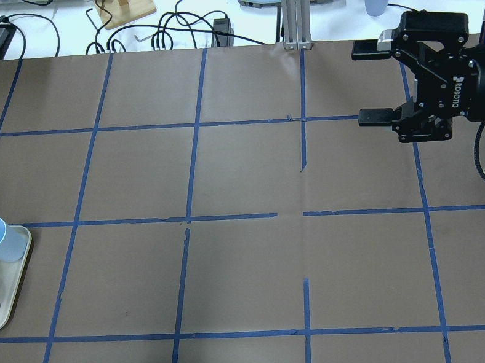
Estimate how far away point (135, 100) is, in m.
1.035
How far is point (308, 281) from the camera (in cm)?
82.6
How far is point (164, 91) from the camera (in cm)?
104.2
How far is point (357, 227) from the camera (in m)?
0.865
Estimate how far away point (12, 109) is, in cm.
104.3
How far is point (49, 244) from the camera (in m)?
0.889
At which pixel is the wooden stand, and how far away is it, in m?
(112, 13), 1.253 m
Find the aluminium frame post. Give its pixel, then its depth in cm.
(296, 13), 97.1 cm
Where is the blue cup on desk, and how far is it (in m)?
(373, 7), 1.187 m
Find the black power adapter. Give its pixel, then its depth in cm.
(223, 34), 118.1 cm
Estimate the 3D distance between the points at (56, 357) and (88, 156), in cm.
43.9
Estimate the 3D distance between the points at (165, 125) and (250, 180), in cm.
25.5
